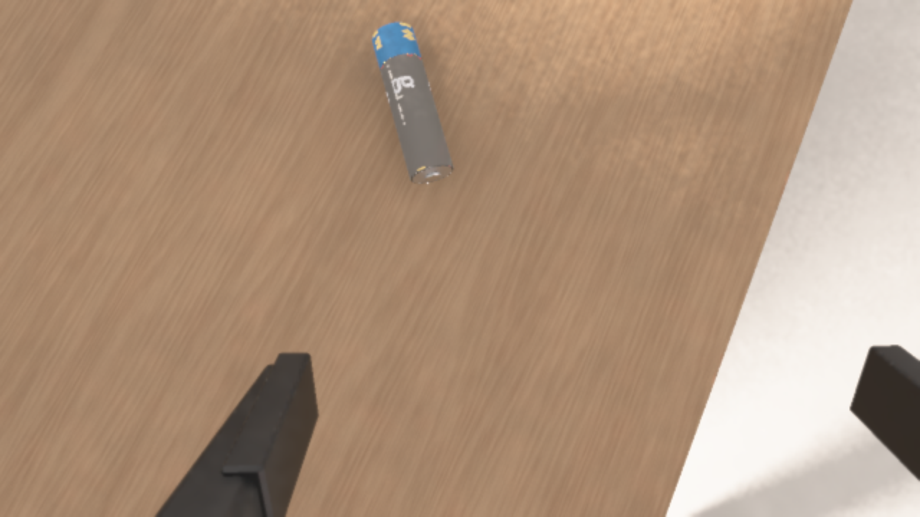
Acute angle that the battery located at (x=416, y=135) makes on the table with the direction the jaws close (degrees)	75°
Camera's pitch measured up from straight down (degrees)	11°
